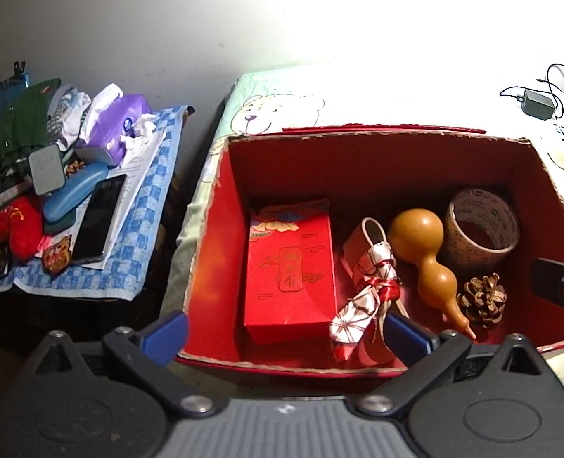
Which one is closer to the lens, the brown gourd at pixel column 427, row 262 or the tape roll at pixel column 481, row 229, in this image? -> the brown gourd
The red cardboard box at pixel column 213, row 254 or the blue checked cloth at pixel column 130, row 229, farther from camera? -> the blue checked cloth
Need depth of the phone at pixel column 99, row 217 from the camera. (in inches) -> 16.9 inches
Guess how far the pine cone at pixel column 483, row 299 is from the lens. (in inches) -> 9.0 inches
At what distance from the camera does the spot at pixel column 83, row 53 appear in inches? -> 20.5 inches
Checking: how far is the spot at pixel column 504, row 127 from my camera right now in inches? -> 15.8 inches
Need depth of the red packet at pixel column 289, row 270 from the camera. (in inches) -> 10.7 inches
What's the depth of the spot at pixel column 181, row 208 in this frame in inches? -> 27.2 inches
